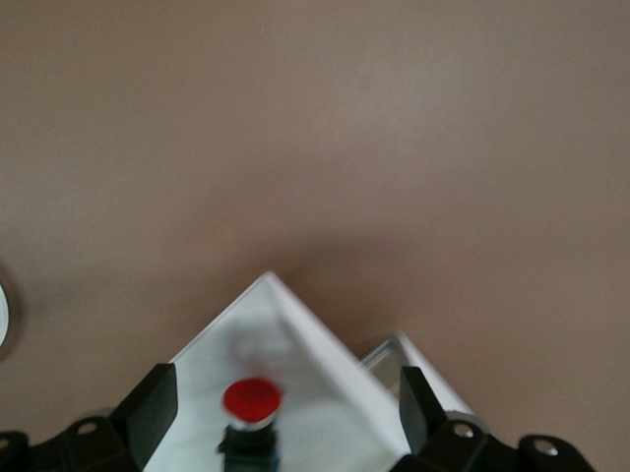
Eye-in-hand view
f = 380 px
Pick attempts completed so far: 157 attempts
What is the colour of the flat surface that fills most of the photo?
Brownish beige
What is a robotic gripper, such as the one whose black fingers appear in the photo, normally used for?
It is normally used for grasping and moving objects.
My fingers vs the red button at pixel <251, 401>: how far apart, left to right?
Left: 1.3 inches.
fingertips to the red button at pixel <251, 401>, forward component along the tool axis only?
Roughly 3.2 inches.
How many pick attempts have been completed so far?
A total of 157 pick attempts have been completed so far.
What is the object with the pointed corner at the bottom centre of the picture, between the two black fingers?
It is a white, open container resembling a box or tray.
